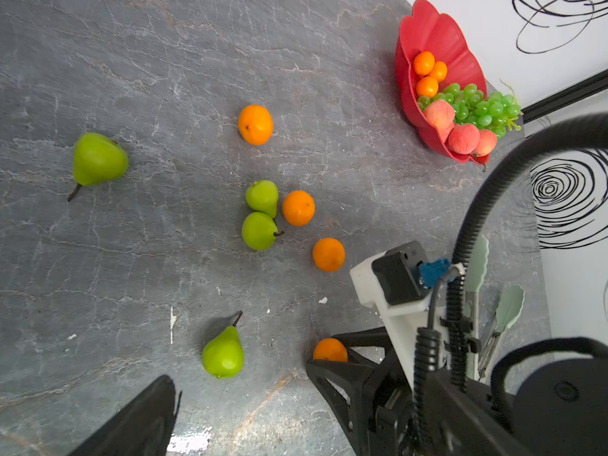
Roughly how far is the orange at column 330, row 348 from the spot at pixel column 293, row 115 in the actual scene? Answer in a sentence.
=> I'd say 23.6 cm.
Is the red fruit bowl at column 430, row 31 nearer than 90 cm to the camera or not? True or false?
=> True
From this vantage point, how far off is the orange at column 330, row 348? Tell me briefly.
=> Looks like 25.0 cm.
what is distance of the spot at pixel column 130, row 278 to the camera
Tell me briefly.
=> Approximately 19.6 cm.
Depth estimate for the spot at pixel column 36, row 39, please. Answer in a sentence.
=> That's 19.2 cm.
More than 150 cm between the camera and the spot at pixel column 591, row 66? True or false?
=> False
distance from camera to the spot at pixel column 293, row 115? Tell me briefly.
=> About 30.8 cm from the camera.
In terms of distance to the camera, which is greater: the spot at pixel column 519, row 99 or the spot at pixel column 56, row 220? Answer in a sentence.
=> The more distant is the spot at pixel column 519, row 99.
